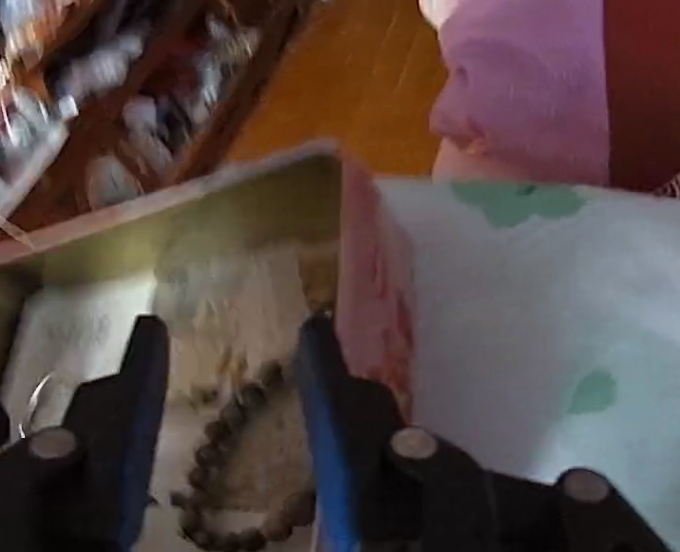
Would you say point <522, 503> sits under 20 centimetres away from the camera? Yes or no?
yes
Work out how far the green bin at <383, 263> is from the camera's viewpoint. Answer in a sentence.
There isn't a green bin in this view.
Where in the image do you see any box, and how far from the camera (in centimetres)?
<375, 290>, 15.1 centimetres
